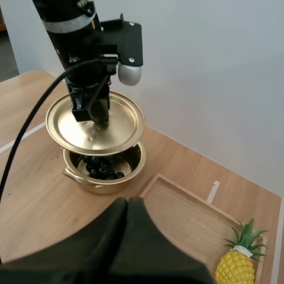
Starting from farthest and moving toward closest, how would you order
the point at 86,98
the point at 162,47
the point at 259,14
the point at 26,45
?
the point at 26,45 > the point at 162,47 > the point at 259,14 > the point at 86,98

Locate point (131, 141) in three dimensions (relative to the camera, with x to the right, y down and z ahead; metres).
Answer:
(-0.017, -0.001, 0.397)

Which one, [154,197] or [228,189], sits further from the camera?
[228,189]

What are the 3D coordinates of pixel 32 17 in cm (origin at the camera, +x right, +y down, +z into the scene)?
(-30.7, -34.9, 66.2)

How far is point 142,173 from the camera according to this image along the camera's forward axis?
21.19 inches

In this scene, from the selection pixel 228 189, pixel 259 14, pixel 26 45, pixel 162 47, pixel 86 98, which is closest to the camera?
pixel 86 98

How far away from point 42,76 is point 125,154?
0.428 meters

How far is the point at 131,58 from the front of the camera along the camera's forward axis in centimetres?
27.0

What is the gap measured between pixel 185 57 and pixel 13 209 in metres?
0.452

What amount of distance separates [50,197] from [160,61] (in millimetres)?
375

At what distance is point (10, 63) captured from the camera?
6.521 ft

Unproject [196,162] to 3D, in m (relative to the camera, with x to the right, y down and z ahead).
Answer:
(0.142, 0.055, 0.588)

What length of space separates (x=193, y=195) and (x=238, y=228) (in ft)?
0.363

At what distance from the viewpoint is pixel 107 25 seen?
0.305 metres

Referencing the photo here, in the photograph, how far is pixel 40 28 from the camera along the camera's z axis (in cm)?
66.8

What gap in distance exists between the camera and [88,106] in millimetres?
294

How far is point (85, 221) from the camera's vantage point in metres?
0.434

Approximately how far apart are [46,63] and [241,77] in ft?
1.943

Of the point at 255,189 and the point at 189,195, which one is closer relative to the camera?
the point at 189,195

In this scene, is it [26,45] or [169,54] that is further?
[26,45]

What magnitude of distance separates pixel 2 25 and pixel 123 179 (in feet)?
7.908

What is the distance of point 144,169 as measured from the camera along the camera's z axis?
1.793ft

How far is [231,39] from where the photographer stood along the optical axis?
421 mm
